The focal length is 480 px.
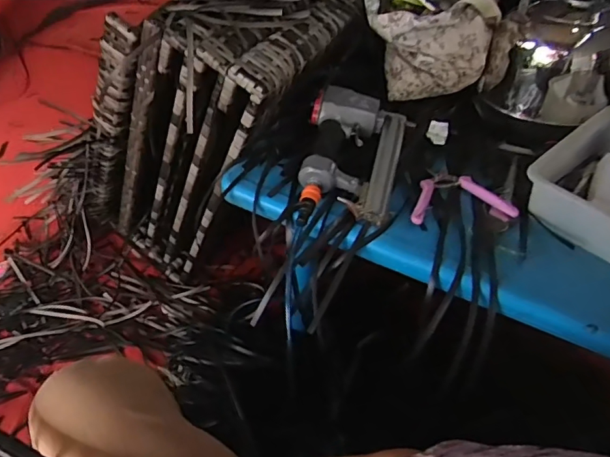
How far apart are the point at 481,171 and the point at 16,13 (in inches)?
89.55

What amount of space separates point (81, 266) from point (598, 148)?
3.693 ft

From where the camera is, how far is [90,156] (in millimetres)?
1027

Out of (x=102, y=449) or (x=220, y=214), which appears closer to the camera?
(x=102, y=449)

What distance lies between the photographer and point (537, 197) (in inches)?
27.40

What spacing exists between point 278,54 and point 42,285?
0.871m

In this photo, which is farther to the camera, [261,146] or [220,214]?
[220,214]

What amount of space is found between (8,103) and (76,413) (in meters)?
1.615

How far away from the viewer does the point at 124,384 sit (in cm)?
50.3

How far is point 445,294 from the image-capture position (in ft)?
2.139

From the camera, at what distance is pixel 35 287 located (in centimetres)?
114.5

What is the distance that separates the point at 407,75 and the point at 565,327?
47.2cm

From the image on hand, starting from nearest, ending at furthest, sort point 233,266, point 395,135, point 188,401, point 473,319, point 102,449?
point 102,449
point 473,319
point 395,135
point 188,401
point 233,266

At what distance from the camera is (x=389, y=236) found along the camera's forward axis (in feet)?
2.277

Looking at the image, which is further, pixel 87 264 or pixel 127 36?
pixel 87 264

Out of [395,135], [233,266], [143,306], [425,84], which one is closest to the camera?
[395,135]

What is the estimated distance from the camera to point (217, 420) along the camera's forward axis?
0.949 m

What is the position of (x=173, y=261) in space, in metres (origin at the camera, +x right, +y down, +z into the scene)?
(-0.339, 0.084, 1.187)

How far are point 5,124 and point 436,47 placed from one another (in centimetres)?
152.7

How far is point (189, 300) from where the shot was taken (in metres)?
1.174

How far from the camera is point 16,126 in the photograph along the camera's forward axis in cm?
162.8

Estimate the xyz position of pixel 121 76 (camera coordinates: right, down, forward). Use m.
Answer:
(-0.339, -0.279, 0.844)

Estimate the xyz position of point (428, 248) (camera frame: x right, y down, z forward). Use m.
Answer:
(0.162, 0.026, 0.662)
